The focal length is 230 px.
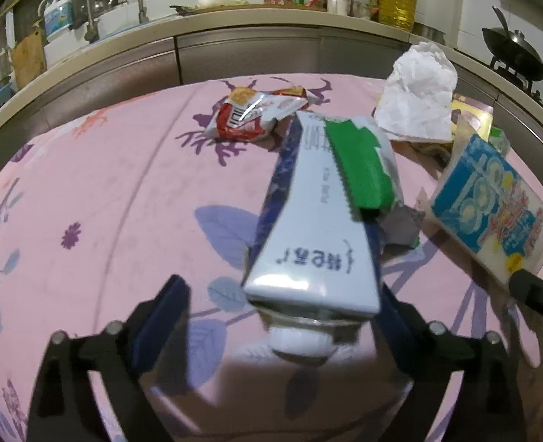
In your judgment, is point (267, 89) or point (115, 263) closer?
point (115, 263)

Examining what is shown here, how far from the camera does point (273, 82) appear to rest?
29.8 cm

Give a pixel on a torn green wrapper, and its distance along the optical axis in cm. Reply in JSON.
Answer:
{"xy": [361, 167], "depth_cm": 8.3}

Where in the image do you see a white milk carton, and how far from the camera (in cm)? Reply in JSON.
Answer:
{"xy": [309, 253], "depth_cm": 7.2}

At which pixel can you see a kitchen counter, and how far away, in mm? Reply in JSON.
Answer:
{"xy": [233, 23], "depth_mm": 374}

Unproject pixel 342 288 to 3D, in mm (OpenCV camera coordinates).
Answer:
(21, 20, 66)

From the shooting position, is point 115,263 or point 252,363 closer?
point 252,363

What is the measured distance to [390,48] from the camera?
541 millimetres

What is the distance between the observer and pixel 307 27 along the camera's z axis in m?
0.437

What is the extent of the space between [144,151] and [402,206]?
0.218 meters

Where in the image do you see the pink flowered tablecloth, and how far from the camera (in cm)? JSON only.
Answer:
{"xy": [102, 192], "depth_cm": 16.3}

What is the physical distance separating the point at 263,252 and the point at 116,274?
0.108 meters

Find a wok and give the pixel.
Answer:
[515, 54]

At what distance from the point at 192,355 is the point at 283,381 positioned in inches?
1.79

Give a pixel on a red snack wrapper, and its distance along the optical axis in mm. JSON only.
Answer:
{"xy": [253, 114], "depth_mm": 181}

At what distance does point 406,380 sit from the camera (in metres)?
0.082

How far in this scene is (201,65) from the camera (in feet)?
1.412

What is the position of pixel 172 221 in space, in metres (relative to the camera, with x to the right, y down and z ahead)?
(-0.065, 0.001, 0.142)

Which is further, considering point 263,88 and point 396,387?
point 263,88

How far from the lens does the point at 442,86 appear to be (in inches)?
5.10

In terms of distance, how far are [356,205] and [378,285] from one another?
0.031 metres

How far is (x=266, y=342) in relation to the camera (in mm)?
100

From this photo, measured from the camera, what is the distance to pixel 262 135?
0.603 feet
